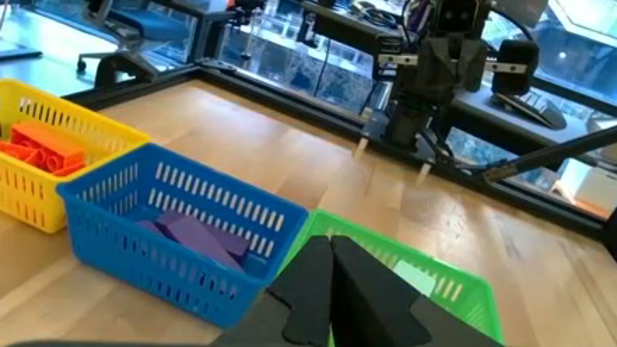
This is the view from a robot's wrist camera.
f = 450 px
distant one of the spot at 578,52, the spot at 206,316: The spot at 578,52
larger camera distance the spot at 169,202 or the spot at 59,72: The spot at 59,72
camera-to-spot at 347,185 distance: 601 millimeters
camera proximity the spot at 207,38 vs the spot at 614,319: The spot at 614,319
line length the spot at 347,185 to the spot at 578,52: 3449 millimeters
range the spot at 614,319 to the spot at 59,72: 3295 millimeters
spatial distance the spot at 206,316 to the spot at 207,38: 2253 millimeters
